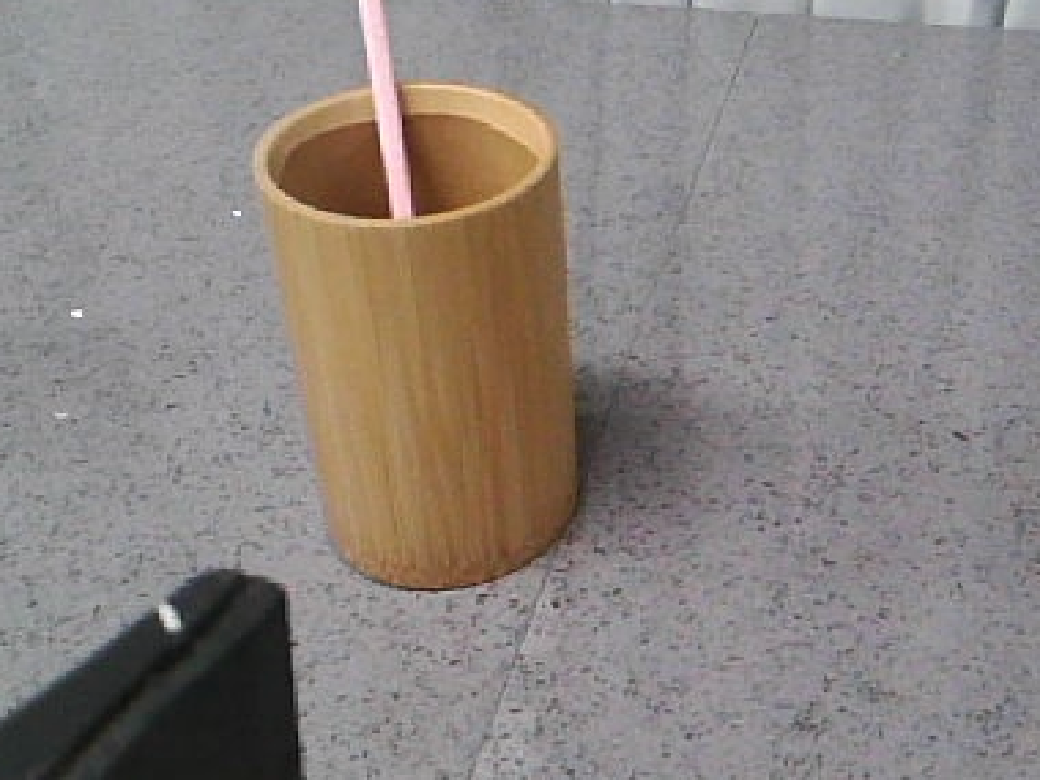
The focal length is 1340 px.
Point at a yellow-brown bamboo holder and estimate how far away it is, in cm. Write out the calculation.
Pixel: (431, 318)
Edge pixels: (297, 352), (568, 318)
Apparent size = √((568 - 297)² + (352 - 318)²) = 273 px
Real size ≈ 7.5 cm
Distance = focal length × real size / apparent size = 1340 × 7.5 / 273 = 36.8 cm
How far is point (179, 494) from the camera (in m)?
0.443
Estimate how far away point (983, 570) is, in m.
0.414
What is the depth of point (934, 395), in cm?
48.5
